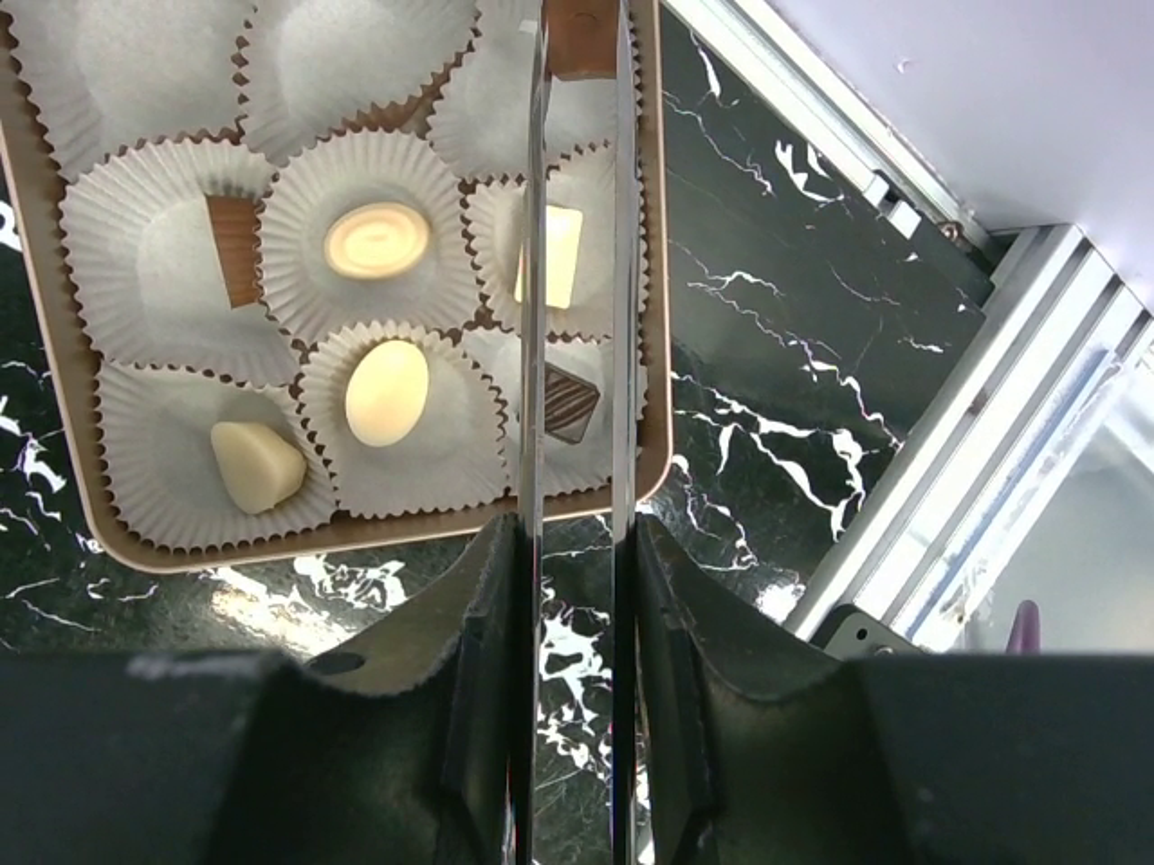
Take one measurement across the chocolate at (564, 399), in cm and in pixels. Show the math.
Actual size ≈ 2.5 cm
Opposite edges: (550, 434), (574, 376)
Size in the image = sqrt((574 - 550)^2 + (434 - 376)^2) = 63 px
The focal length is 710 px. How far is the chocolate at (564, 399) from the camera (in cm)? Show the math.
Depth = focal length * actual size / size in the image = 710 * 2.5 / 63 = 28.2 cm
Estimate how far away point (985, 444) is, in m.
0.359
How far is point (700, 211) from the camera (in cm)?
29.4
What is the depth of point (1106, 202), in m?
0.315
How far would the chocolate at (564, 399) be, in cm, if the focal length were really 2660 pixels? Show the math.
Depth = focal length * actual size / size in the image = 2660 * 2.5 / 63 = 105.6 cm
